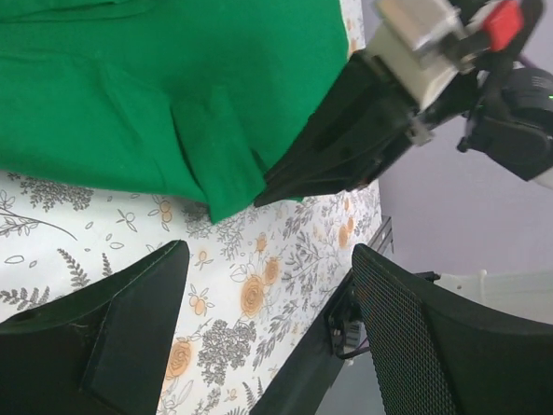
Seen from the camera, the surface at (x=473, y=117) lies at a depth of 28.7cm.
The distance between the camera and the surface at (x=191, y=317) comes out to 29.4cm.
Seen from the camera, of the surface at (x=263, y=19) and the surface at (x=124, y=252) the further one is the surface at (x=263, y=19).
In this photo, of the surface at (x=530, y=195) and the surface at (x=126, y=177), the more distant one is the surface at (x=530, y=195).
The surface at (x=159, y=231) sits 26.5cm from the camera.
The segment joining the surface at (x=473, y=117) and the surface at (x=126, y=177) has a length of 25.9cm.
